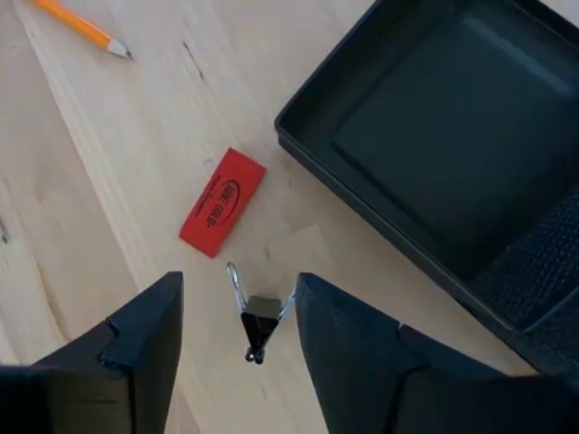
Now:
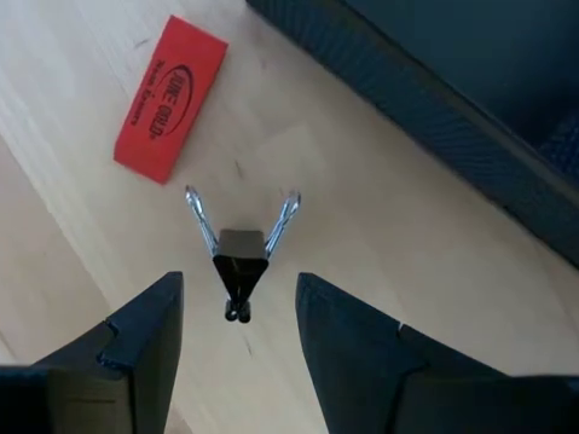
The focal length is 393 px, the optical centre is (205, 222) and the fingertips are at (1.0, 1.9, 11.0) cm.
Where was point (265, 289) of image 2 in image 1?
[280, 347]
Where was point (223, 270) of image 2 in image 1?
[248, 325]
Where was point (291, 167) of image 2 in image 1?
[305, 256]
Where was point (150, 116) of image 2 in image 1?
[208, 211]
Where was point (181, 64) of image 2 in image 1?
[233, 179]
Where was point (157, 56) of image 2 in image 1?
[217, 172]
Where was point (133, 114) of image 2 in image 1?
[197, 208]
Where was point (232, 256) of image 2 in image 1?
[255, 315]
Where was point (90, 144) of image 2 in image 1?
[163, 224]
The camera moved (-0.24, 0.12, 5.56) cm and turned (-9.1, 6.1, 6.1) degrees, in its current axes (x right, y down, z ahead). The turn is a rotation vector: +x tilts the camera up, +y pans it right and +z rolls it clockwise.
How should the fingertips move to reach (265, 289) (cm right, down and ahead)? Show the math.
Match in image 1: (280, 347)
Lens distortion: small
With the camera's turn undone = (280, 347) rotated by (9.1, -6.1, -6.1) degrees = (244, 274)
Parallax in x = 244 − 265 = -21 px
Pixels from centre = 244 − 205 = 39 px
Depth = (focal length × move right − pixels from centre × move ahead) ÷ parallax = (393 × (-0.24) − 39 × 5.56) ÷ (-21) = (-94.32 − 216.84) ÷ (-21) = -311.16 ÷ (-21) = 14.8 cm
Right of the camera = (x − centre x) × depth ÷ focal length = (265 − 205) × 14.8 ÷ 393 = 2.3 cm
Down from the camera = (y − centre y) × depth ÷ focal length = (289 − 222) × 14.8 ÷ 393 = 2.5 cm
From the fingertips = (right, down, depth) − fingertips = (2.3, 2.5, 14.8) − (1.0, 1.9, 11.0) = (1.3, 0.6, 3.8) cm
Between the fingers? no
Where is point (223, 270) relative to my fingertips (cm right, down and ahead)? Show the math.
Match in image 1: (248, 325)
Lens distortion: small, but the point shifts too little to triangulate reliably
Estimated depth ≈ 11.1 cm
Right of the camera = (x − centre x) × depth ÷ focal length = (223 − 205) × 11.1 ÷ 393 = 0.5 cm
Down from the camera = (y − centre y) × depth ÷ focal length = (270 − 222) × 11.1 ÷ 393 = 1.4 cm
From the fingertips = (right, down, depth) − fingertips = (0.5, 1.4, 11.1) − (1.0, 1.9, 11.0) = (-0.5, -0.5, 0.1) cm
Between the fingers? yes
